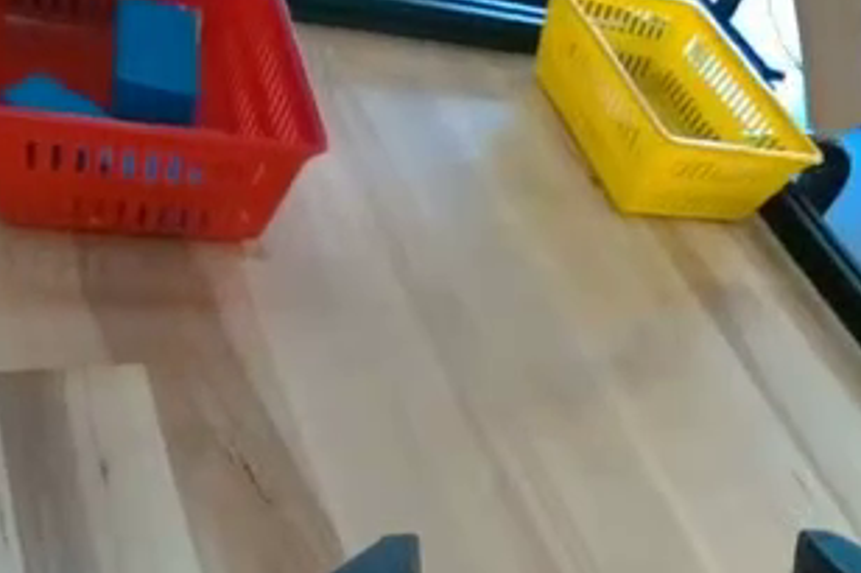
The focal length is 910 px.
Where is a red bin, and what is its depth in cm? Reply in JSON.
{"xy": [88, 174], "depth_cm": 30.2}
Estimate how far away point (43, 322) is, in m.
0.292
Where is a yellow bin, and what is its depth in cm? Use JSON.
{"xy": [672, 88], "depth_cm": 56.7}
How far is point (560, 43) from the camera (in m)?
0.500
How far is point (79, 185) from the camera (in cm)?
30.5
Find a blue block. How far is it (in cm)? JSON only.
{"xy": [157, 23], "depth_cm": 36.4}
